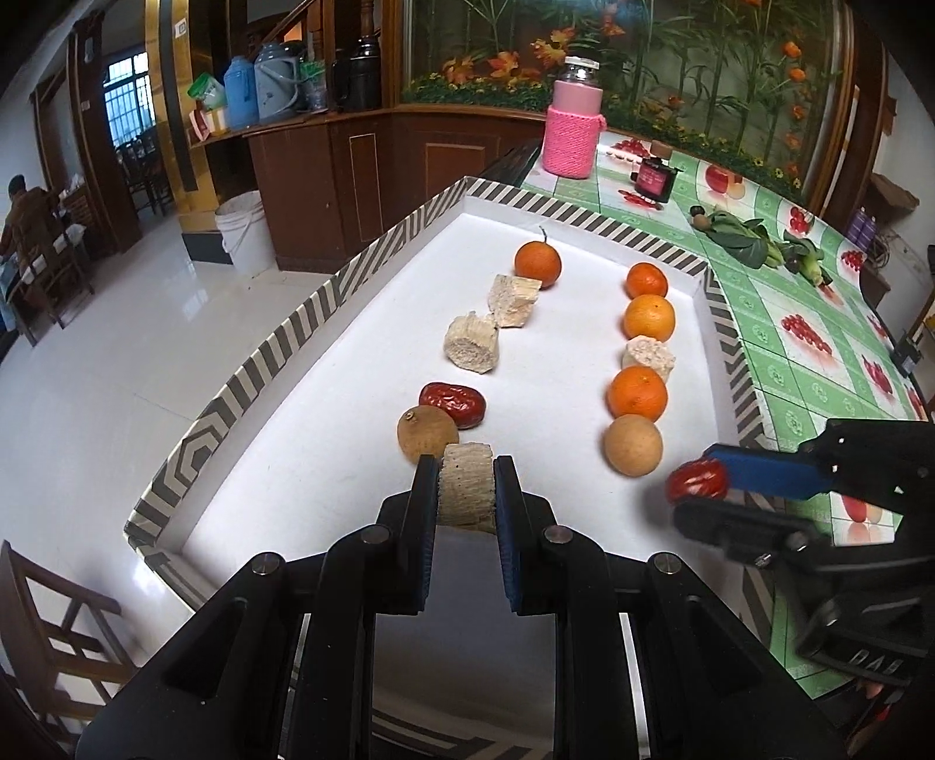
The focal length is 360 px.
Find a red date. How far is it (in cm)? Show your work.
Position in the image: (453, 404)
Edge pixels: (427, 384), (482, 419)
Span in the image = sqrt((482 - 427)**2 + (419 - 384)**2) = 65 px
Physical span ~ 2.8 cm
Distance = focal length * physical span / span in the image = 360 * 2.8 / 65 = 15.5 cm
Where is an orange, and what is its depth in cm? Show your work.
Position in the image: (538, 262)
Edge pixels: (517, 250), (560, 274)
Span in the image = sqrt((560 - 517)**2 + (274 - 250)**2) = 49 px
Physical span ~ 3.2 cm
Distance = focal length * physical span / span in the image = 360 * 3.2 / 49 = 23.5 cm
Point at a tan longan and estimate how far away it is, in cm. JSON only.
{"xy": [633, 445], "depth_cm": 13.5}
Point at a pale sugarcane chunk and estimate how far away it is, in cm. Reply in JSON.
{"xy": [466, 489], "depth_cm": 10.8}
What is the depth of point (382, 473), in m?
0.141
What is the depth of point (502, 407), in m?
0.168
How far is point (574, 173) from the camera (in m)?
0.435
